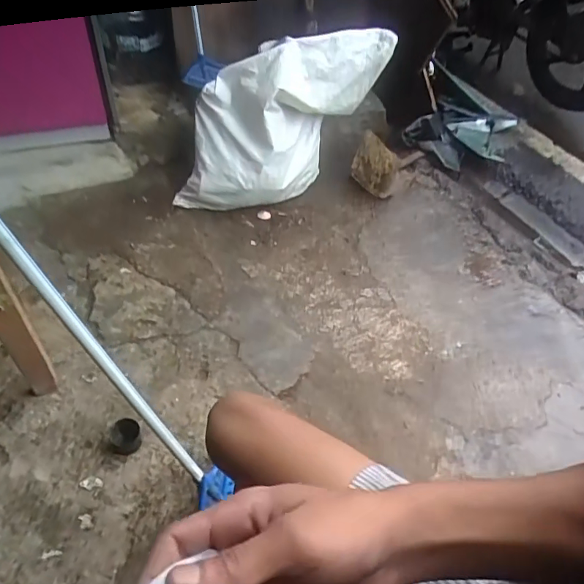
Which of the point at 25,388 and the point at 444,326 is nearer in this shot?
the point at 25,388

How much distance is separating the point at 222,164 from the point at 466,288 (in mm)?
931

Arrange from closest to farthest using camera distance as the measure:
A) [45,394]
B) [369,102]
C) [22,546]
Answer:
[22,546]
[45,394]
[369,102]

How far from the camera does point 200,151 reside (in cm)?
166.0

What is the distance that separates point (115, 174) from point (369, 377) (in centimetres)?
120.3

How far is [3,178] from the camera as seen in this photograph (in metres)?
1.629

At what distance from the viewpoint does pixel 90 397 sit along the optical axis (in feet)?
3.927

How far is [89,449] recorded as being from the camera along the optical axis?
1103 mm

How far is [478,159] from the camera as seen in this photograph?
6.618ft

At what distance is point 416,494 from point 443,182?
1877mm

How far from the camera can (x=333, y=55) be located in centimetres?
143.7

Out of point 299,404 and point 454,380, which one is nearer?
point 299,404

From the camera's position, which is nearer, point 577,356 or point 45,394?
point 45,394

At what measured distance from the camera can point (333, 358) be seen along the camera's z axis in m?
1.356

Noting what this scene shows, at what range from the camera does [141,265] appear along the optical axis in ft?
5.001

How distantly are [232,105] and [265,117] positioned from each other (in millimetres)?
131

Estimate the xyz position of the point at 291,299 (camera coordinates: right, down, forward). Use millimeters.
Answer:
(-1, 24, 1508)

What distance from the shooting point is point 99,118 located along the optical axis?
1685mm

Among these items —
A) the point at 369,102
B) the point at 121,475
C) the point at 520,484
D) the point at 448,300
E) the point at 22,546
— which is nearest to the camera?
the point at 520,484

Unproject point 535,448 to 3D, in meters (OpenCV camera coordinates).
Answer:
(0.623, 0.402, 1.225)

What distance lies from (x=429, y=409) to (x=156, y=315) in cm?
81.2

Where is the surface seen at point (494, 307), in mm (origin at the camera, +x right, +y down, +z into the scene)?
(663, 49, 1568)

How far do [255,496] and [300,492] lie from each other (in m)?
0.025
